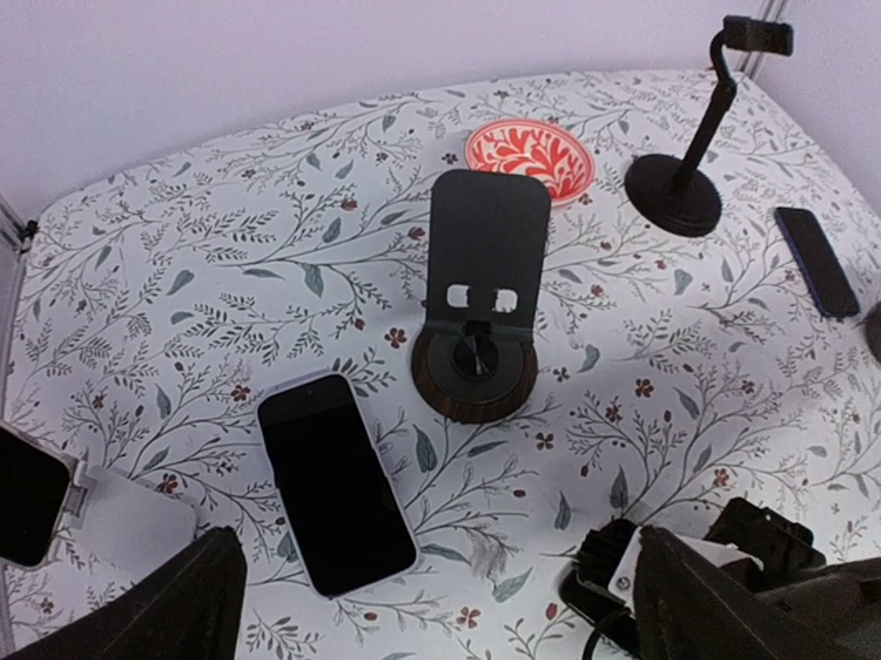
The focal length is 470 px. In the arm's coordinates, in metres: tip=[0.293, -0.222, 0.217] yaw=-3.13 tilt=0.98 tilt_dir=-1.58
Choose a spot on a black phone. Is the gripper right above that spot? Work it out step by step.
Black phone: pixel (37, 480)
Where the gripper would land: (426, 570)
Gap right in the picture ≈ -0.222 m
Gap up in the picture ≈ 0.017 m
Picture right, in the arm's axes = (cos(yaw), sin(yaw)) = (cos(-3.13), sin(-3.13)) = (-1.000, -0.012)
Picture up, in the arm's axes = (-sin(yaw), cos(yaw)) = (0.012, -1.000)
Move = gap right * picture right + gap up * picture up = -0.222 * (-1.000, -0.012) + 0.017 * (0.012, -1.000) = (0.222, -0.014) m
Goal = tip + move = (0.293, -0.222) + (0.222, -0.014) = (0.515, -0.236) m
Length of the move = sqrt(0.222^2 + (-0.014)^2) = 0.222 m
Lined up (within 0.02 m)? 0.222 >= 0.02, so no
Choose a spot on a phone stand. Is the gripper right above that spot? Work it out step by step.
Phone stand: pixel (475, 365)
Where the gripper would land: (426, 570)
Gap right in the picture ≈ 0.034 m
Gap up in the picture ≈ 0.143 m
Picture right, in the arm's axes = (cos(yaw), sin(yaw)) = (cos(-3.13), sin(-3.13)) = (-1.000, -0.012)
Picture up, in the arm's axes = (-sin(yaw), cos(yaw)) = (0.012, -1.000)
Move = gap right * picture right + gap up * picture up = 0.034 * (-1.000, -0.012) + 0.143 * (0.012, -1.000) = (-0.032, -0.143) m
Goal = tip + move = (0.293, -0.222) + (-0.032, -0.143) = (0.261, -0.365) m
Length of the move = sqrt((-0.032)^2 + (-0.143)^2) = 0.147 m
Lined up (within 0.02 m)? 0.147 >= 0.02, so no
